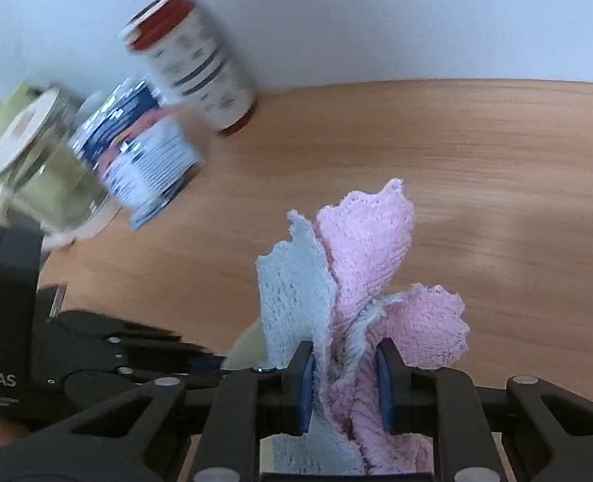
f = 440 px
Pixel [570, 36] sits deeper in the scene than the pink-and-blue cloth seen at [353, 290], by 0.153m.
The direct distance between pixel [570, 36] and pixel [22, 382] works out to 0.435m.
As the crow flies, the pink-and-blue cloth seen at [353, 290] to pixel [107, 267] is 0.485m.
